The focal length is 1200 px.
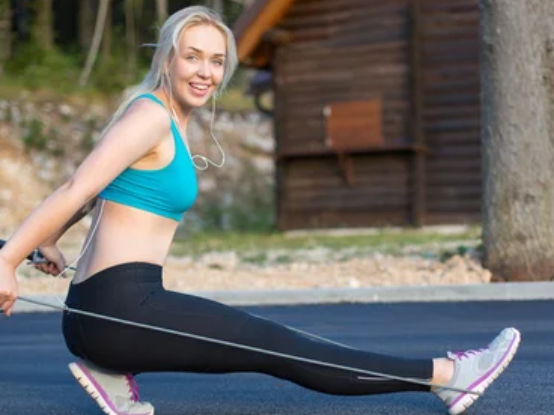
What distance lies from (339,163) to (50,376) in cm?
1474

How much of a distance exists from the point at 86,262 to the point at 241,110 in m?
30.3

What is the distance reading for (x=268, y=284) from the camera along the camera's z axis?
12.1 meters

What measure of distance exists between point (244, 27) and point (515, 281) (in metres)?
10.7

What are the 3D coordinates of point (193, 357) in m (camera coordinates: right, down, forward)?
(-0.30, 0.54, 4.32)

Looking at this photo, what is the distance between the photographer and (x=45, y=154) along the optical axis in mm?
28879

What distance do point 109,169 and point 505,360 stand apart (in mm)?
1650

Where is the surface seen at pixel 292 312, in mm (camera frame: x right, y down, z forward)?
(133, 883, 10147)

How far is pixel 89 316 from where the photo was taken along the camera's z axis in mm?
4338

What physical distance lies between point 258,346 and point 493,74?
793 centimetres

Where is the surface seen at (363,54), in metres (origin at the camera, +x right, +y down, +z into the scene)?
(1.52, -2.68, 21.13)

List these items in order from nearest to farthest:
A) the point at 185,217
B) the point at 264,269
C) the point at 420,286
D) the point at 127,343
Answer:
the point at 127,343 → the point at 420,286 → the point at 264,269 → the point at 185,217

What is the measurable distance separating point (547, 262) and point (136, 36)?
35867mm

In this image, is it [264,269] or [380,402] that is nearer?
[380,402]

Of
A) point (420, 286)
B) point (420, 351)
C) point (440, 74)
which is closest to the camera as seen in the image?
point (420, 351)

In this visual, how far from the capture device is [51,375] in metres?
6.81

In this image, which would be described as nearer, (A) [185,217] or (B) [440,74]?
(B) [440,74]

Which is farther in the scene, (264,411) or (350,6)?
(350,6)

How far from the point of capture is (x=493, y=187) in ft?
37.9

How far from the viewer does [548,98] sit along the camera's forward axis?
1157 centimetres

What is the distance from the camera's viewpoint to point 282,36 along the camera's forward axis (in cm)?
2144

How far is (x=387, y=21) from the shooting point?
20954 mm

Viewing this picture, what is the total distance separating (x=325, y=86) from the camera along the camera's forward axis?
70.4 ft
